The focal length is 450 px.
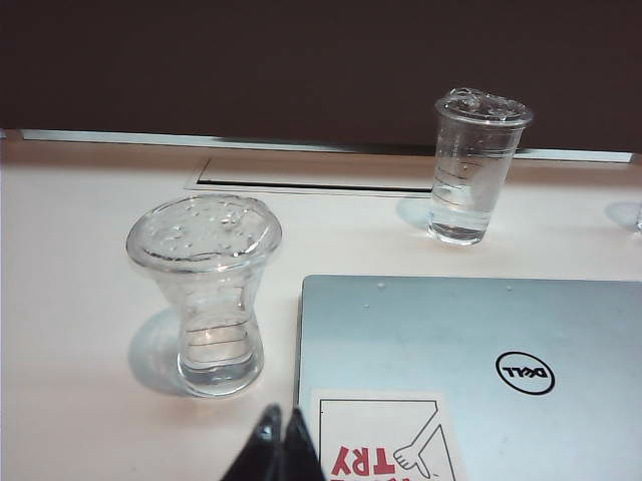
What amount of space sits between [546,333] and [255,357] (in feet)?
0.755

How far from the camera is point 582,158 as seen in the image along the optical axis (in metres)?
0.751

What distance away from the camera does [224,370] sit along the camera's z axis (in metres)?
0.312

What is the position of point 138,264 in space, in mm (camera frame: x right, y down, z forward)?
(-106, 12, 255)

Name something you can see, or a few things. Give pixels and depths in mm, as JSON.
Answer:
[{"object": "coffee cup", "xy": [206, 297], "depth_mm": 264}, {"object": "white sticker", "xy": [386, 441], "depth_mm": 278}, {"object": "white table", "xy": [90, 261], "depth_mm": 456}]

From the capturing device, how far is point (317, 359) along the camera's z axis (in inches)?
13.02

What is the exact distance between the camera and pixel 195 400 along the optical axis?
0.320m

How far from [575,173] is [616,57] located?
17.0 centimetres

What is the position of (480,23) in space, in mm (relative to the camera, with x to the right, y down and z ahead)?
(206, -297, 623)

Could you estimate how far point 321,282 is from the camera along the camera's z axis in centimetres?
40.8

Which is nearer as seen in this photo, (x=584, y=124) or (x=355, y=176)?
(x=355, y=176)

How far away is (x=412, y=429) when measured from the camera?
286 mm

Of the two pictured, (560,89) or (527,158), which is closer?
(560,89)

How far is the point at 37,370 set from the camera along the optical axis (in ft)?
1.106

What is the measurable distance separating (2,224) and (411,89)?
553mm

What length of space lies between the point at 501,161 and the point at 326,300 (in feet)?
0.750

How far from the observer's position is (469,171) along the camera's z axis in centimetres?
46.5

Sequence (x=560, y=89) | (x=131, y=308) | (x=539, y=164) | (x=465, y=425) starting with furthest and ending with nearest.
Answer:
1. (x=539, y=164)
2. (x=560, y=89)
3. (x=131, y=308)
4. (x=465, y=425)
